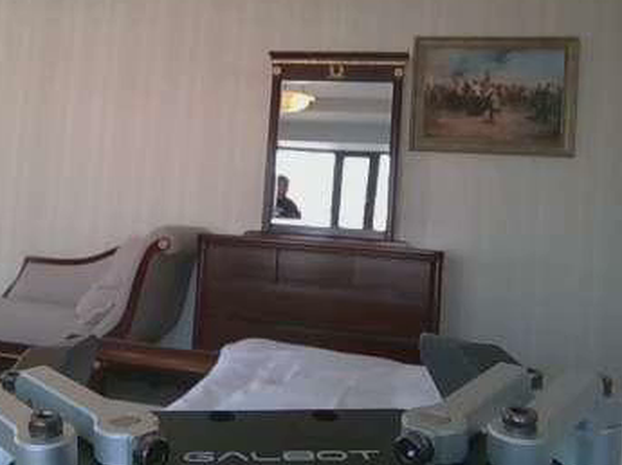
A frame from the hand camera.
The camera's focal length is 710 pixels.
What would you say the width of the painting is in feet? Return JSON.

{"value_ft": 2.6}

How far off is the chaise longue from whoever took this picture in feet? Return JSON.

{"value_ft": 12.6}

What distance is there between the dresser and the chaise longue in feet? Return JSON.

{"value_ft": 5.7}

